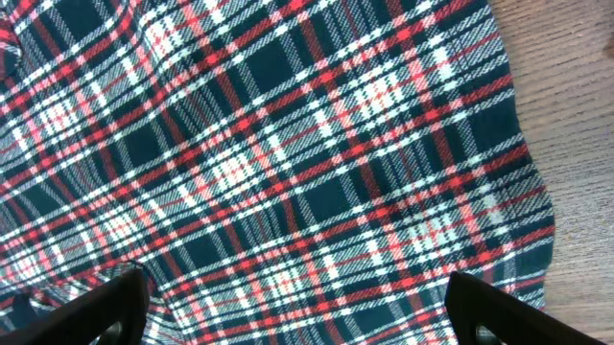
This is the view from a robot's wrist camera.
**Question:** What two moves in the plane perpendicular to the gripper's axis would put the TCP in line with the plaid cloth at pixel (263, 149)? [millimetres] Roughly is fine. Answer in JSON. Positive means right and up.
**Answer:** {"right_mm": -22, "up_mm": 13}

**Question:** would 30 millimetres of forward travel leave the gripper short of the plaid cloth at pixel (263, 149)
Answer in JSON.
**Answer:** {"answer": true}

